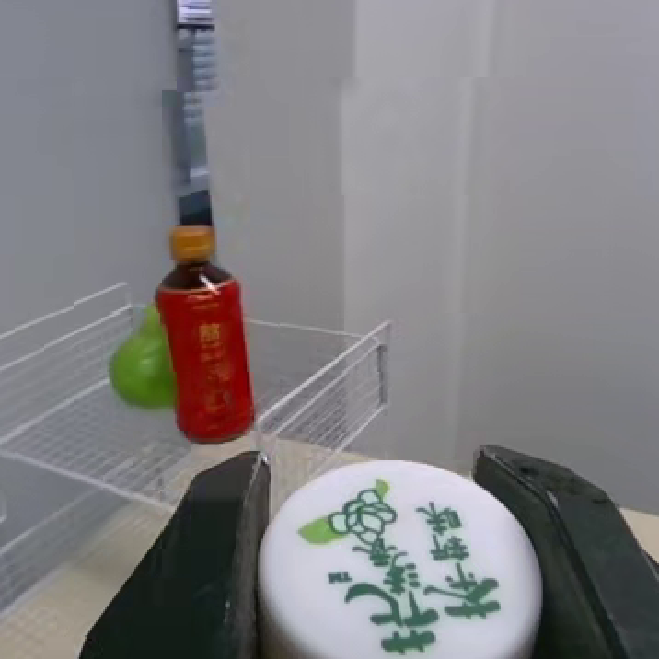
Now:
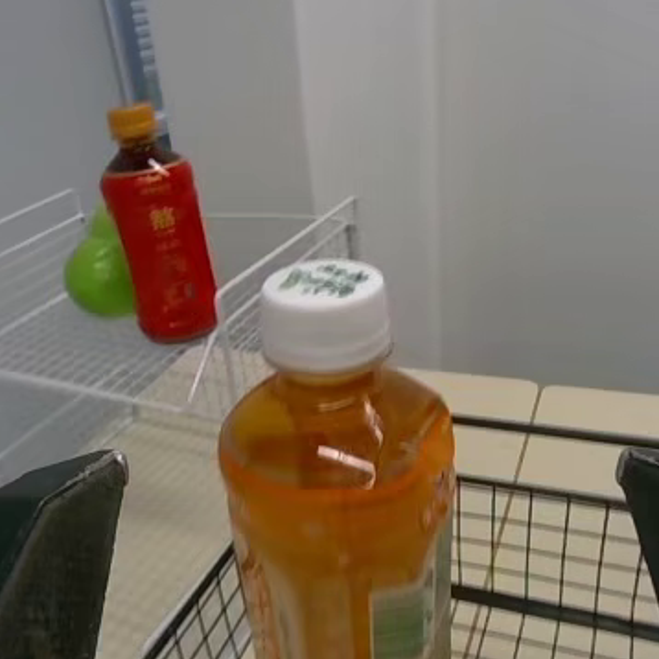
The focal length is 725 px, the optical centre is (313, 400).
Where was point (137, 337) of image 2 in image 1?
[174, 433]
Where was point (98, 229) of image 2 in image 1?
[146, 328]
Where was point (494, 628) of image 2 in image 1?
out of view
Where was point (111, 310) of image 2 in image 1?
[151, 402]
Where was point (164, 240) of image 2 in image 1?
[209, 351]
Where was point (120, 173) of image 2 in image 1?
[174, 289]
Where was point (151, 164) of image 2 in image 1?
[204, 282]
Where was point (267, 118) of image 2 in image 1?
[306, 223]
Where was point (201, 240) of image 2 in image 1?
[242, 352]
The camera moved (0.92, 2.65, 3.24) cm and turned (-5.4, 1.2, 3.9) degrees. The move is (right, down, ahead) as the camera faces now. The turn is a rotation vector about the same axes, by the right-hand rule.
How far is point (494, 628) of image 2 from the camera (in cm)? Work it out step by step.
Same point in image 1: out of view, so can't triangulate
Estimated depth ≈ 45.3 cm
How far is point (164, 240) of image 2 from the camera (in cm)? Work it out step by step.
Same point in image 1: (209, 351)
Lens distortion: small
Corrected for the turn = (209, 351) rotated by (5.4, -1.2, -3.9) degrees = (187, 289)
Parallax in y = 289 - 240 = 49 px
Pixels from centre = 289 - 400 = -111 px
Depth = (focal length · move down - pixels from centre · move ahead) / parallax = (725 · 2.65 - (-111) · 3.24) / 49 = (1921.25 - (-359.64)) / 49 = 2280.89 / 49 = 46.5 cm
